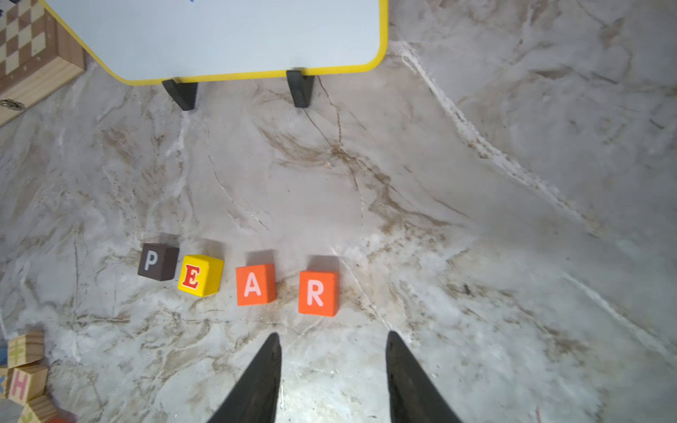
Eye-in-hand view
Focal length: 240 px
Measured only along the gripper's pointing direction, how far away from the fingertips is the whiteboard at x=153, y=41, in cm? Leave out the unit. 19.3
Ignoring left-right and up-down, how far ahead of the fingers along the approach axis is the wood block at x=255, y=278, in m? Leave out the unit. 0.089
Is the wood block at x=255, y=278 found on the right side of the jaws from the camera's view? no
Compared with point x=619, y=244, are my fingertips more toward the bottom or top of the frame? bottom
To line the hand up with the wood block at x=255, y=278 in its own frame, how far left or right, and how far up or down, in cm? left: 6.7; down: 4.7
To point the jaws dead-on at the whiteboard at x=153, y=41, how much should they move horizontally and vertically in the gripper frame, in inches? left: 6.5; up: 4.7
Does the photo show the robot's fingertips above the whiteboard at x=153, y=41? no
